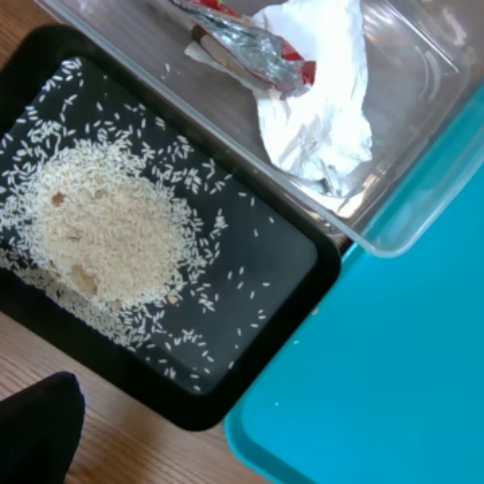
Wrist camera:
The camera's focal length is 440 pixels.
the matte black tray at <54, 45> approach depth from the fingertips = 10.9 in
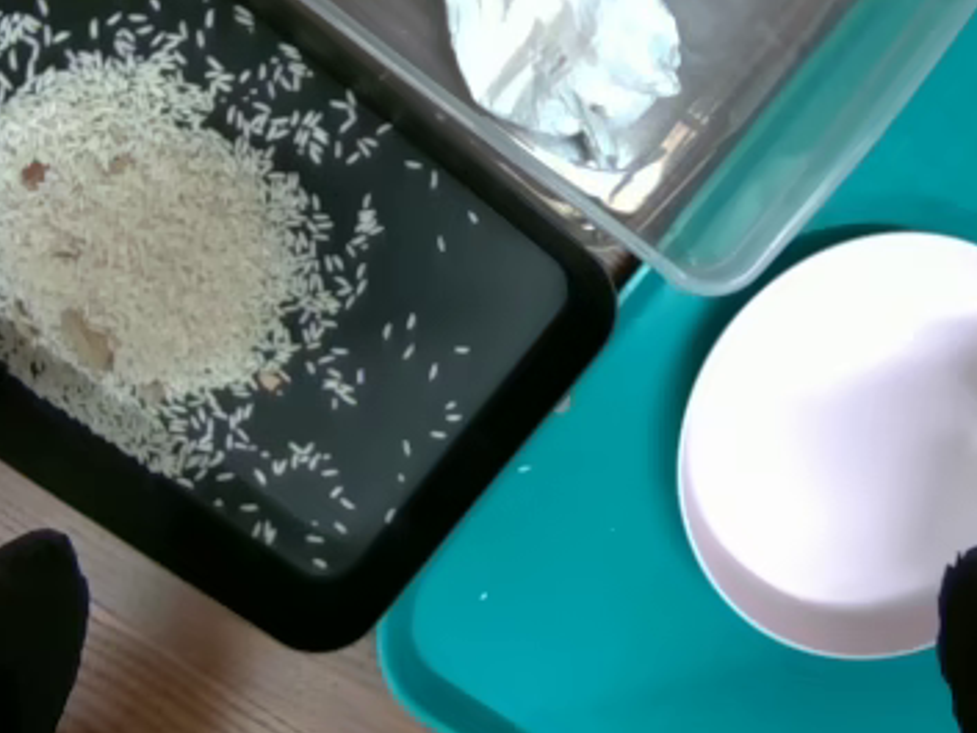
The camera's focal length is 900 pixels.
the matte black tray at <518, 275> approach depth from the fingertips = 10.1 in
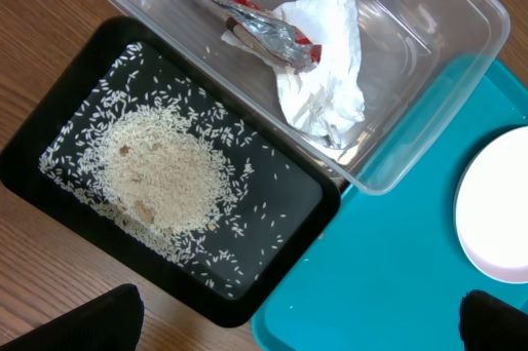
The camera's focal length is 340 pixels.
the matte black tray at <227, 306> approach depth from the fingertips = 8.0 in
